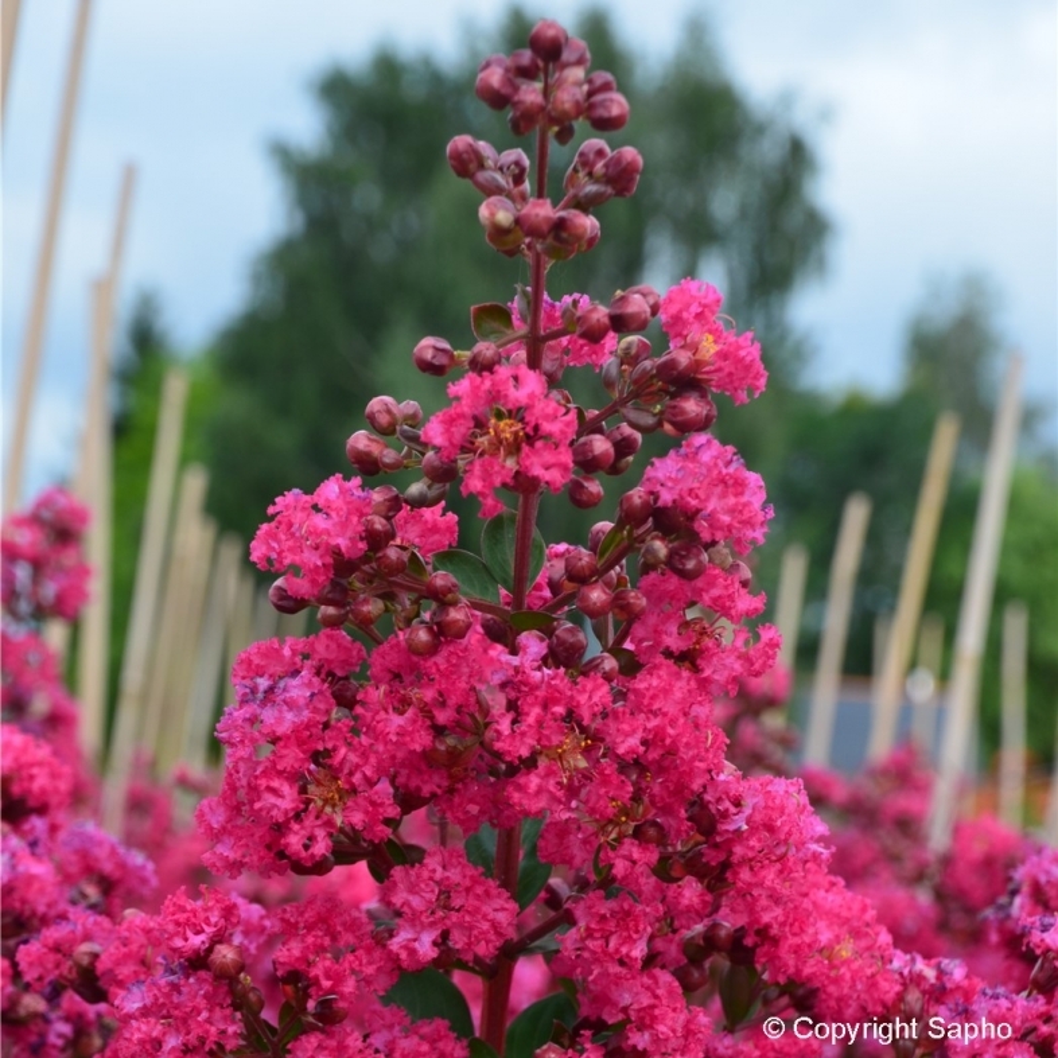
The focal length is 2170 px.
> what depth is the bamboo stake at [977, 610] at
~1728 mm
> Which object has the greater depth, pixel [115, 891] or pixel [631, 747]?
pixel [115, 891]
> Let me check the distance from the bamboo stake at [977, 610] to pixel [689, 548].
~796 mm
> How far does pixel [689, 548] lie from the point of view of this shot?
~987 mm
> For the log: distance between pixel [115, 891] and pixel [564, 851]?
~275 mm
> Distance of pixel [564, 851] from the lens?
~986 mm
